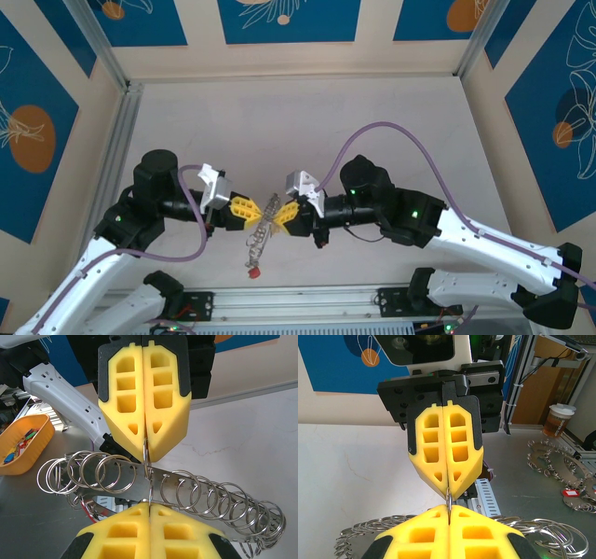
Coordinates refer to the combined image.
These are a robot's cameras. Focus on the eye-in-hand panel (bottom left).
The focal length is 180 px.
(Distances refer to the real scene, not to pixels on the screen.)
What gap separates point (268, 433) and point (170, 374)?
1.662 feet

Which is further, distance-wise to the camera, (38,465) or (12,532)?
(38,465)

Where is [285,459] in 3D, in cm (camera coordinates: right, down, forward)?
(32.8, 2.8, 43.3)

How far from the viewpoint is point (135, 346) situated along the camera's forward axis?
0.11 meters

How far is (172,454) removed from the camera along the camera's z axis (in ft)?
1.69

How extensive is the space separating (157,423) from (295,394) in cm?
68.9

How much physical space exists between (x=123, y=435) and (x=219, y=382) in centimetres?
68.8

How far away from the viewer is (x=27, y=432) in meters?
0.70

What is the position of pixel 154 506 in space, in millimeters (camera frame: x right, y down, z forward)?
(3, 28, 86)

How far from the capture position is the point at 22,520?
0.46m

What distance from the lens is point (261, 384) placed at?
0.70 meters

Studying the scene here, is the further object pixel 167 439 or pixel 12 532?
pixel 12 532

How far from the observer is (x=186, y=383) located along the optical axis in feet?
0.32

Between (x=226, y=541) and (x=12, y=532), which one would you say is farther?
(x=12, y=532)

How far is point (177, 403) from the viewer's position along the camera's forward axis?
0.308 ft

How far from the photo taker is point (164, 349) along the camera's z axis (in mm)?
103

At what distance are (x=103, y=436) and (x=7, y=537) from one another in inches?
13.64
